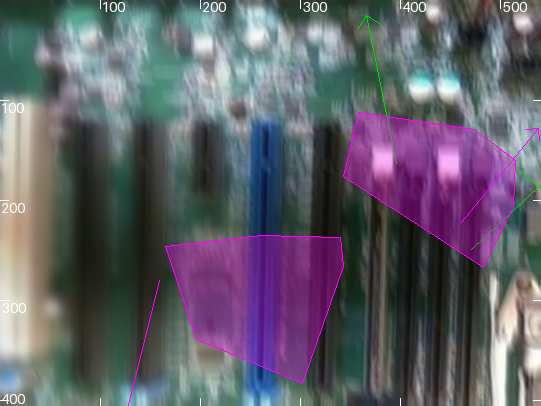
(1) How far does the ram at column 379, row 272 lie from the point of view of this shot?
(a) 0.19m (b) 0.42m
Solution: a
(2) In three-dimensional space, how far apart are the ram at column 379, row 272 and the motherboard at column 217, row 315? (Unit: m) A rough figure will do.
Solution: 0.06m
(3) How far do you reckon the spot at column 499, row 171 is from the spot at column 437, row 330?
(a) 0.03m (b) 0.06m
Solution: b
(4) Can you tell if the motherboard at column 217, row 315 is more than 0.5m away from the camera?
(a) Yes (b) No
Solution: b
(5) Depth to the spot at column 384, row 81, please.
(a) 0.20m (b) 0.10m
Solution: a
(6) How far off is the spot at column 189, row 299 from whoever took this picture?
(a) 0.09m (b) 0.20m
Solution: b
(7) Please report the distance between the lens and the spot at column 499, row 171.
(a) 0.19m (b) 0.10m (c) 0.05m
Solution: a
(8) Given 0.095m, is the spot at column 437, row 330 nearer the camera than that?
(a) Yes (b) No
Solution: b
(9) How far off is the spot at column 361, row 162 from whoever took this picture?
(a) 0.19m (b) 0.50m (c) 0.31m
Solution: a
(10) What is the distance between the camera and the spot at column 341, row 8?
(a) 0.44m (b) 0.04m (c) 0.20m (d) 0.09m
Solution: c
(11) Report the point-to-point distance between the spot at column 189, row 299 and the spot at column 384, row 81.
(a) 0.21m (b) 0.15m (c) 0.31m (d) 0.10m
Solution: d
